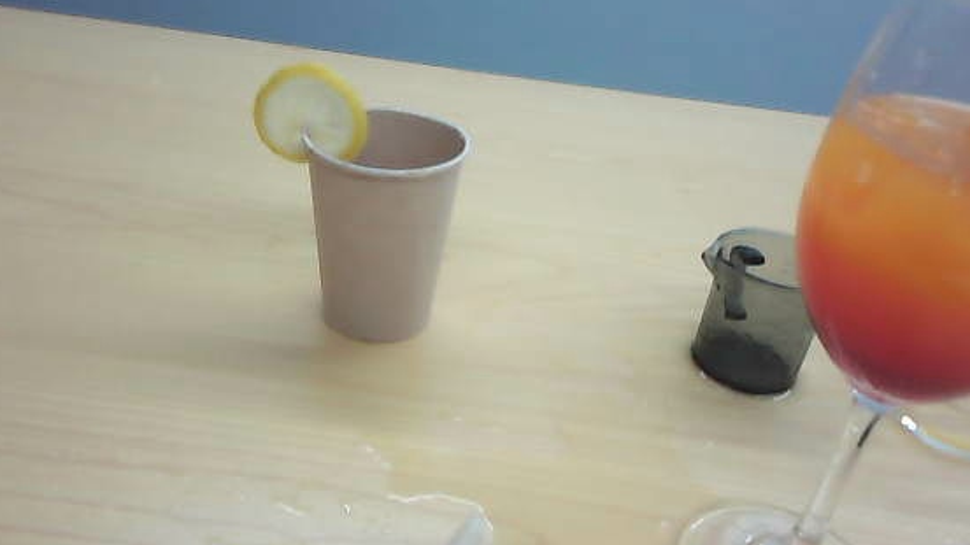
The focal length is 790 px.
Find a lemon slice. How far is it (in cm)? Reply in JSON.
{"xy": [307, 100], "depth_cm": 34.2}
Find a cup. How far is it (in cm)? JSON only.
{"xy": [381, 205], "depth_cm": 32.3}
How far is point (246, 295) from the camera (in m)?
0.40
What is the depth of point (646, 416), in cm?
35.2
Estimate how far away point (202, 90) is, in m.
0.64
